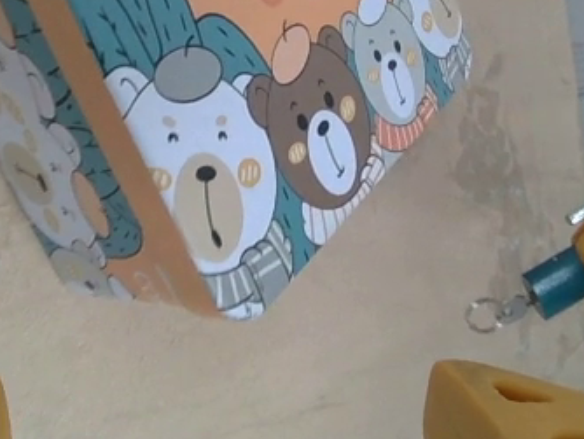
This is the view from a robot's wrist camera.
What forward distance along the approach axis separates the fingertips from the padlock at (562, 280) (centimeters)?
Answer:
about 15.6 centimeters
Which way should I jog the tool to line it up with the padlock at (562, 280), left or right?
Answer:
right
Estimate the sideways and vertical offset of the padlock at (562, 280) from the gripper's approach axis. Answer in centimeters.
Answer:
right: 13.8 centimeters / down: 9.5 centimeters
